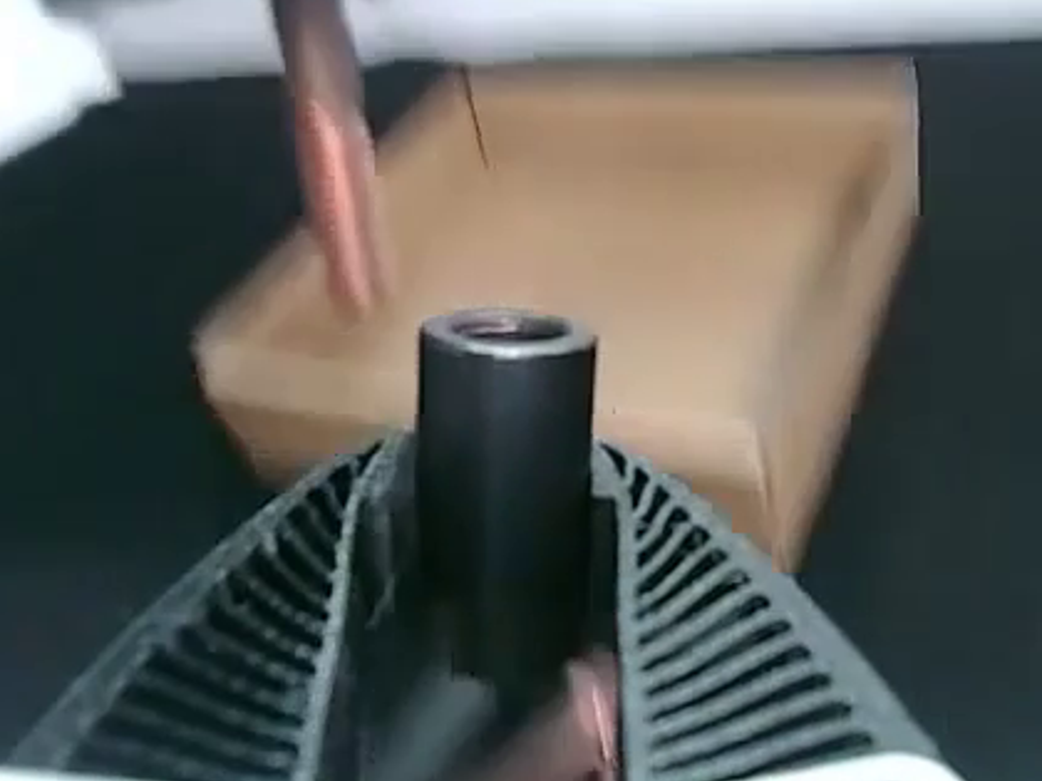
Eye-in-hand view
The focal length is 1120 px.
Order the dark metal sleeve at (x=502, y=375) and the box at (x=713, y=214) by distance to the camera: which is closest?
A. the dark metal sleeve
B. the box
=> A
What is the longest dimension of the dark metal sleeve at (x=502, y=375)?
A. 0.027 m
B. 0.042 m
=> B
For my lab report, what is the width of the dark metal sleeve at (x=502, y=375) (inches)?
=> 0.7 in
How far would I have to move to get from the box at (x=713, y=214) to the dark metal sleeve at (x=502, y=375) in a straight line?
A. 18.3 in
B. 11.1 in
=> B
